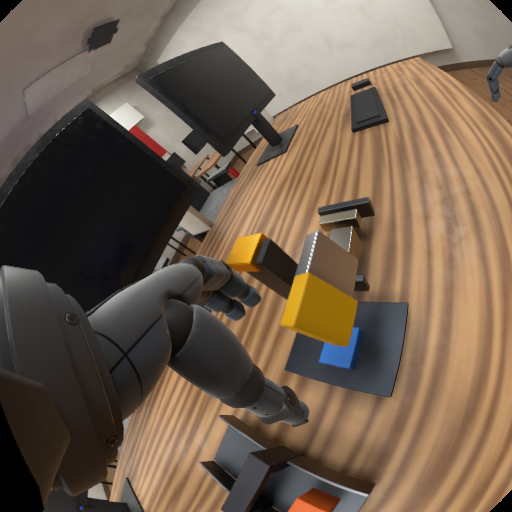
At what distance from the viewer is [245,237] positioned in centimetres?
27.5

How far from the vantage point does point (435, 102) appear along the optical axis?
391 millimetres

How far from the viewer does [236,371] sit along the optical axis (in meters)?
0.07

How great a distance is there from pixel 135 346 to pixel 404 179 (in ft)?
1.81

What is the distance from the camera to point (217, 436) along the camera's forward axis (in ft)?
1.14

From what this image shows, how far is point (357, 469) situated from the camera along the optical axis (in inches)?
6.48

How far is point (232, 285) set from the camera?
0.515ft

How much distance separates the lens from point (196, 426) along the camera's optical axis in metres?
0.40

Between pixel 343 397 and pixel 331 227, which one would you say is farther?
pixel 331 227

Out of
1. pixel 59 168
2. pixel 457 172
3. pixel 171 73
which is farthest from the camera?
pixel 171 73

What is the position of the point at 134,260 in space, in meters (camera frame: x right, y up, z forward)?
(-0.354, -0.013, 0.538)

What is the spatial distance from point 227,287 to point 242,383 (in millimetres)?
91

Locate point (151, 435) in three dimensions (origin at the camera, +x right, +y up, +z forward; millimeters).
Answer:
(-365, -627, 472)

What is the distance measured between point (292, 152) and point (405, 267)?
748 millimetres

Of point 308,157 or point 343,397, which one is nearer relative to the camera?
point 343,397

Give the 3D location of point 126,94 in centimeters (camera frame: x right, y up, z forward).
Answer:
(-250.0, 311.8, 261.9)

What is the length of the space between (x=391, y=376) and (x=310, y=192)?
1.764 ft

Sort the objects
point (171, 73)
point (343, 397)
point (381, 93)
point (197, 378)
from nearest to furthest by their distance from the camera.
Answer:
1. point (197, 378)
2. point (343, 397)
3. point (171, 73)
4. point (381, 93)

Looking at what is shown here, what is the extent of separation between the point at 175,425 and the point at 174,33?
4850mm

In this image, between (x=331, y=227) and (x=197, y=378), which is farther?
(x=331, y=227)

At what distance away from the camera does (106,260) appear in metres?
0.48

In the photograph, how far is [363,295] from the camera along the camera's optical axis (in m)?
0.34

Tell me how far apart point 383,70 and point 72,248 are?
176.9 cm
